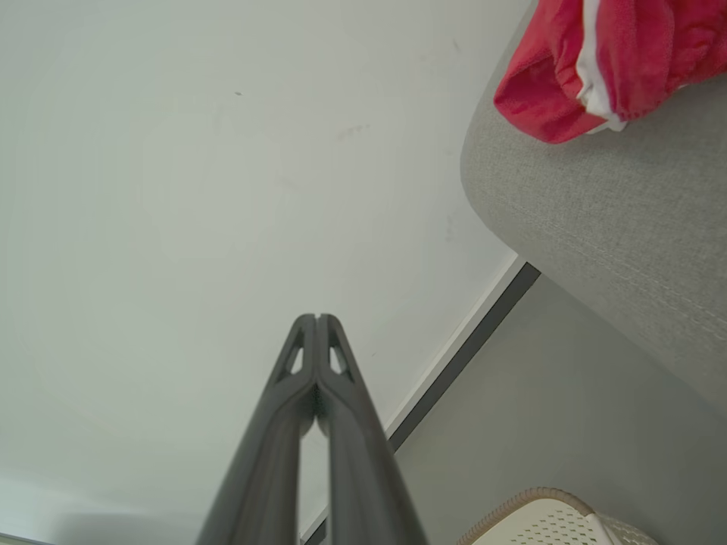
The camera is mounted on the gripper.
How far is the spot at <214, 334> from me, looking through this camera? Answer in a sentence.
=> From the lens, the spot at <214, 334> is about 25.9 inches away.
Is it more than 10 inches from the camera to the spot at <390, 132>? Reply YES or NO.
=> YES
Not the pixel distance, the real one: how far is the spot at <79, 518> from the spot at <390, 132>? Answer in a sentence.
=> The straight-line distance between the spot at <79, 518> and the spot at <390, 132> is 46.0 inches.
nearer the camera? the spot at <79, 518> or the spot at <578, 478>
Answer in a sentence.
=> Depth-wise, of the spot at <79, 518> and the spot at <578, 478>, the nearer is the spot at <578, 478>.
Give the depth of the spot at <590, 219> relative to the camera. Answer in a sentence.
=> The z-distance from the camera to the spot at <590, 219> is 8.5 inches.
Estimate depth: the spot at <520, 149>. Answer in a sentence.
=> The estimated depth of the spot at <520, 149> from the camera is 11.1 inches.
